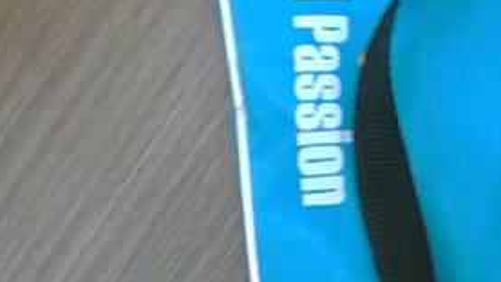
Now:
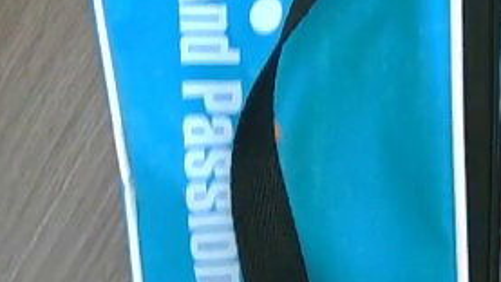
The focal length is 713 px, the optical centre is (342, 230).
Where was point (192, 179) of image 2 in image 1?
[301, 101]
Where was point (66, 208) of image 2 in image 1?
[163, 148]
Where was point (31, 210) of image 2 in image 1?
[131, 149]
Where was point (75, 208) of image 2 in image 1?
[172, 149]
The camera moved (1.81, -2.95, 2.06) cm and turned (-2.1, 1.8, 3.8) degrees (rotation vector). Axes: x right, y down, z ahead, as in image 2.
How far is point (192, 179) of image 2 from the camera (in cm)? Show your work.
Match in image 1: (301, 101)
Lens distortion: small
Without the rotation = (301, 101) rotated by (2.1, -1.8, -3.8) degrees = (269, 77)
Disparity in y = 77 - 179 = -102 px
Pixels from centre = 77 - 230 = -153 px
Depth = (focal length * move down - pixels from centre * move ahead) / disparity = (713 * (-2.95) - (-153) * 2.06) / (-102) = (-2103.35 - (-315.18)) / (-102) = -1788.17 / (-102) = 17.5 cm
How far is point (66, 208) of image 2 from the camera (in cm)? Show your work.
Match in image 1: (163, 148)
Lens distortion: small
Without the rotation = (163, 148) rotated by (2.1, -1.8, -3.8) degrees = (132, 134)
Disparity in y = 134 - 208 = -74 px
Pixels from centre = 134 - 230 = -96 px
Depth = (focal length * move down - pixels from centre * move ahead) / disparity = (713 * (-2.95) - (-96) * 2.06) / (-74) = (-2103.35 - (-197.76)) / (-74) = -1905.59 / (-74) = 25.8 cm
